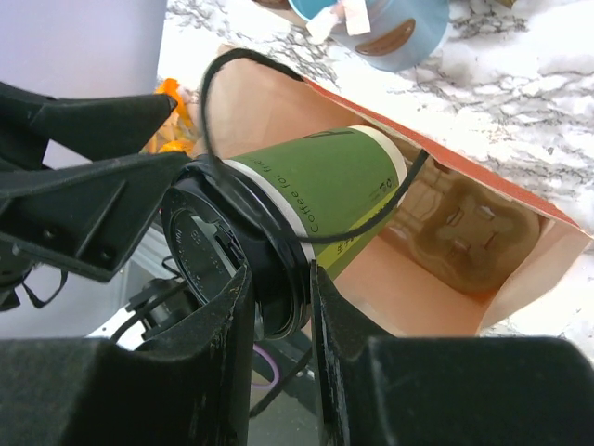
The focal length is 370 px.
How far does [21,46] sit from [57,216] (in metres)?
0.483

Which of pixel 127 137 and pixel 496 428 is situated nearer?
pixel 496 428

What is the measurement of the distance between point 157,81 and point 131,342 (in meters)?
0.449

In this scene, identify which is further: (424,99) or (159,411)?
(424,99)

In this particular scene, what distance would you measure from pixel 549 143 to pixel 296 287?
33.6cm

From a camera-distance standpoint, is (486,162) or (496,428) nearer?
(496,428)

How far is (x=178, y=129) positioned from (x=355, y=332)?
0.532m

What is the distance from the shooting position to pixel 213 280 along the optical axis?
0.169 meters

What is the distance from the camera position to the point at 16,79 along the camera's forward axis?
515mm

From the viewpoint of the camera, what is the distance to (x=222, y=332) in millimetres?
81

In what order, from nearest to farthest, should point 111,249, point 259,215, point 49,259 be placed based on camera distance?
point 259,215
point 49,259
point 111,249

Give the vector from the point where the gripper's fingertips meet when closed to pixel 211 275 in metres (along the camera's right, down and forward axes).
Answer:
(-0.035, 0.004, 0.020)

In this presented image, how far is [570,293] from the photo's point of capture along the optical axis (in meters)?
0.352

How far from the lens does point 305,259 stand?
0.140 m

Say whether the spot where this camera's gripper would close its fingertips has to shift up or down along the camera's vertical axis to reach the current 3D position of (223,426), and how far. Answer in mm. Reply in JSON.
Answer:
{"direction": "down", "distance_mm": 23}

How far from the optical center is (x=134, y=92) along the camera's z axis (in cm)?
65.3

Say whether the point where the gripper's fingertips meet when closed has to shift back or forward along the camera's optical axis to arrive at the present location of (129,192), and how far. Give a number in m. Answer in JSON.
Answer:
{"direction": "forward", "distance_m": 0.049}

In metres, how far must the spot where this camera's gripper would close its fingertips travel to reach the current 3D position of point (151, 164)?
0.101

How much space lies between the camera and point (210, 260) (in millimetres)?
163

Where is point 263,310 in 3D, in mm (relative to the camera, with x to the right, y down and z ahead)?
(-14, 32, 137)

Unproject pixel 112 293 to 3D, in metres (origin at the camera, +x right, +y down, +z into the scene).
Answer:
(-0.412, 0.150, 0.799)

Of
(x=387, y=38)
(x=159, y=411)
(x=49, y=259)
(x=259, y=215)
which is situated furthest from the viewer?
(x=387, y=38)

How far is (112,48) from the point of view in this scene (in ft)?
1.968

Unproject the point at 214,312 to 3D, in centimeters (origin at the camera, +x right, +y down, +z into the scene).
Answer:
(-2.2, 2.3, 9.5)

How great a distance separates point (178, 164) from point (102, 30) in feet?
1.737

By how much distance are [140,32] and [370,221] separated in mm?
636

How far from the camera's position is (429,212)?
366 mm
